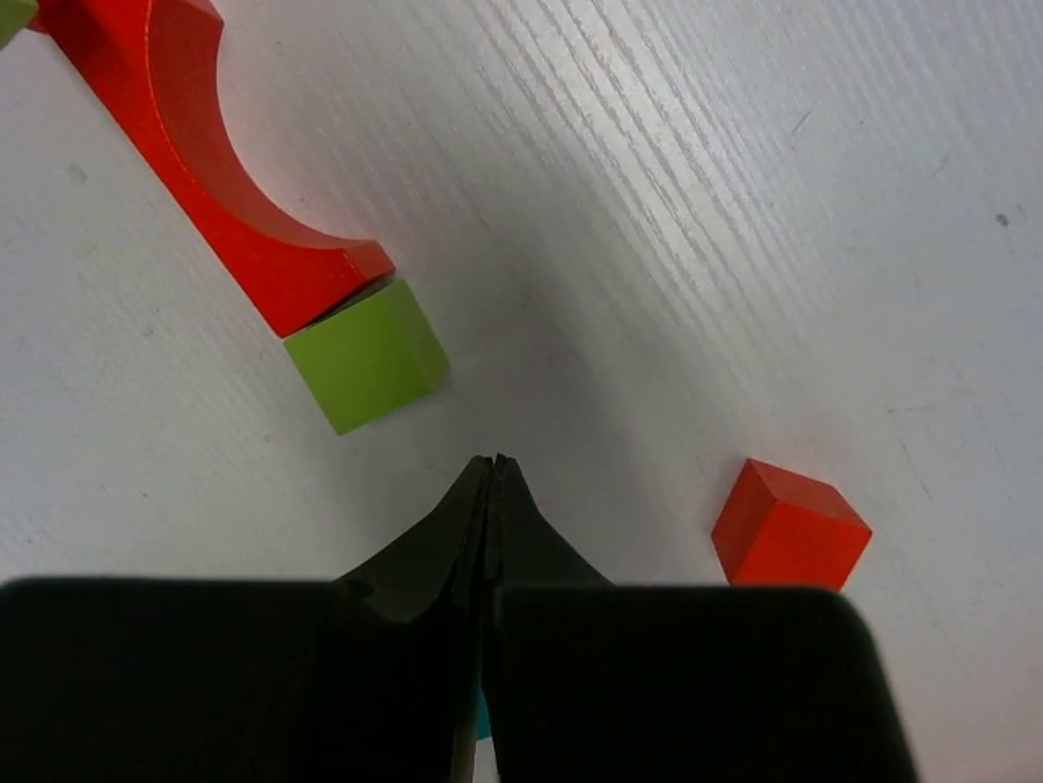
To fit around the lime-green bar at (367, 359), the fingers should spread 0.031 meters.
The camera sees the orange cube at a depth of 0.148 meters.
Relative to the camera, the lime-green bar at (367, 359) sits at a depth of 0.142 meters.
